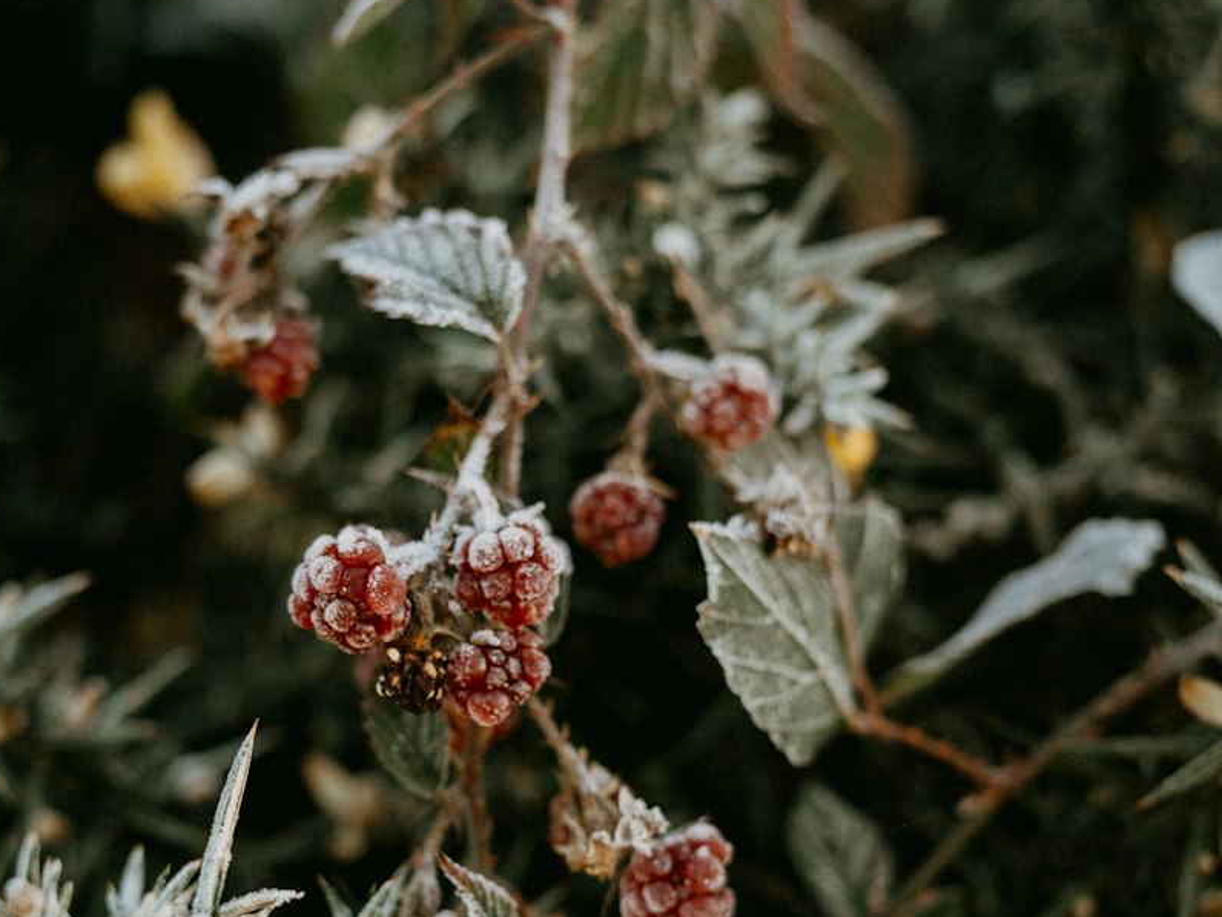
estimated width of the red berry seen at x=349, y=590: 1.2 cm.
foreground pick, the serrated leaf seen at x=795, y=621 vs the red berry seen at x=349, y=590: The red berry.
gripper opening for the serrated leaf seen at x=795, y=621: 1.9 cm.
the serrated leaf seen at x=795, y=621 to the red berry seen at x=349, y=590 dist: 6.0 cm.
